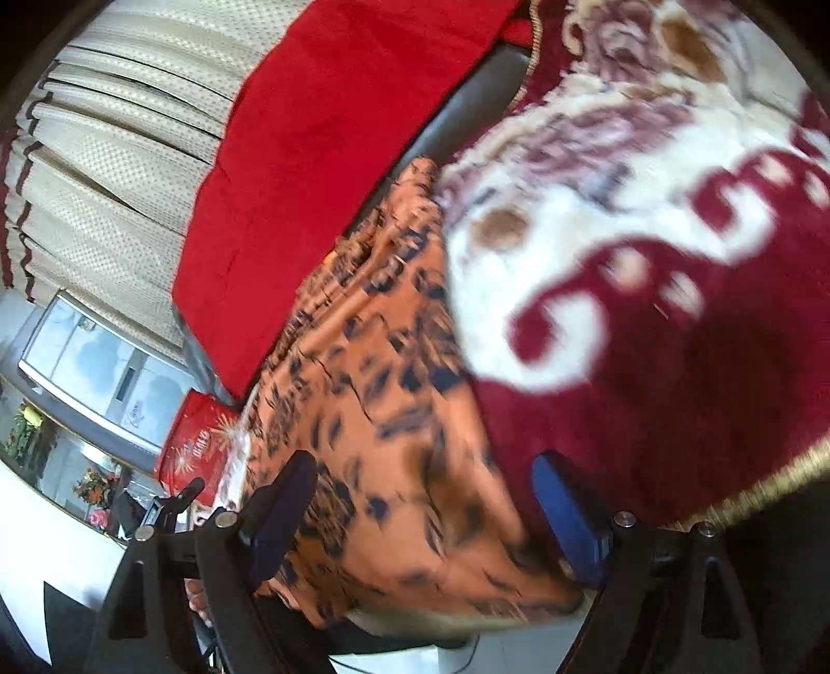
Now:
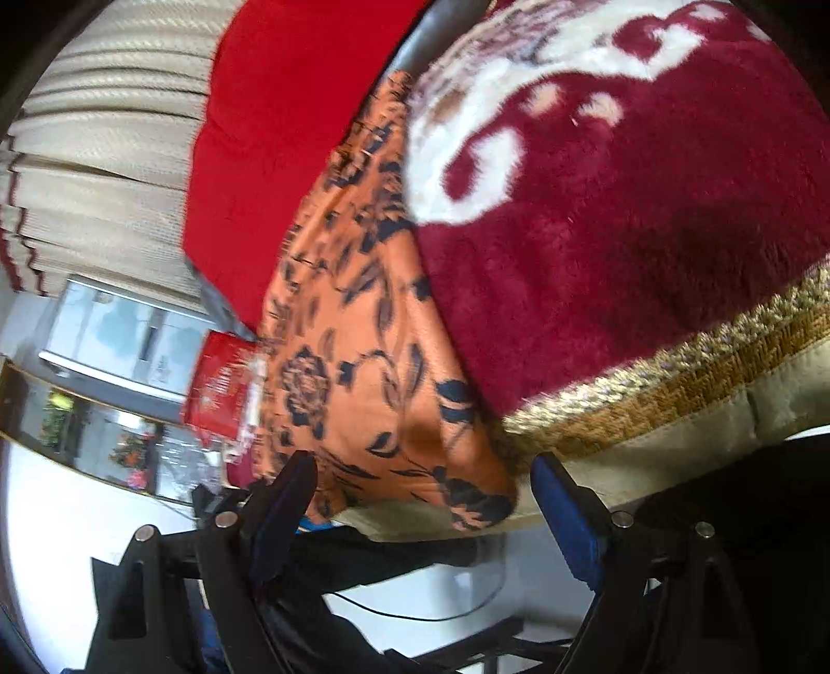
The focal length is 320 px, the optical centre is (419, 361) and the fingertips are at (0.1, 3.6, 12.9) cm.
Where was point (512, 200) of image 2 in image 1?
[592, 384]
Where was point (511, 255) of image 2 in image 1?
[589, 441]
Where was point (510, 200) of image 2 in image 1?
[589, 383]
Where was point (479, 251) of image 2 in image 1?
[554, 429]
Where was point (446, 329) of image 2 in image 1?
[513, 500]
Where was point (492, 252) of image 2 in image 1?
[568, 434]
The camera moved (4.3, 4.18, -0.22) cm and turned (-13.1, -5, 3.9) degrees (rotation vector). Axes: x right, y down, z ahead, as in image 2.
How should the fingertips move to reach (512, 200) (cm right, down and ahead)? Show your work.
Match in image 1: (592, 384)
Lens distortion: noticeable, but triangulation still works here
Without the rotation = (592, 384) rotated by (13.1, 5, -3.9) degrees = (632, 296)
Disparity in x = 632 - 512 = 120 px
Pixels from centre = 632 - 419 = 213 px
Depth = (focal length · move right - pixels from centre · move ahead) / disparity = (320 · 4.3 - 213 · (-0.22)) / 120 = (1376 - (-46.86)) / 120 = 1422.86 / 120 = 11.9 cm
Right of the camera ≈ 4.0 cm
Down from the camera ≈ -6.8 cm
Offset = (right, down, depth) - fingertips = (4.0, -6.8, 11.9) - (0.1, 3.6, 12.9) = (3.9, -10.4, -1.0) cm
Between the fingers? no
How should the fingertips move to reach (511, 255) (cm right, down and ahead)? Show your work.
Match in image 1: (589, 441)
Lens distortion: too large to triangulate
Depth by eye ≈ 11.4 cm
Right of the camera ≈ 3.5 cm
Down from the camera ≈ -4.1 cm
Offset = (right, down, depth) - fingertips = (3.5, -4.1, 11.4) - (0.1, 3.6, 12.9) = (3.4, -7.7, -1.5) cm
Between the fingers? no
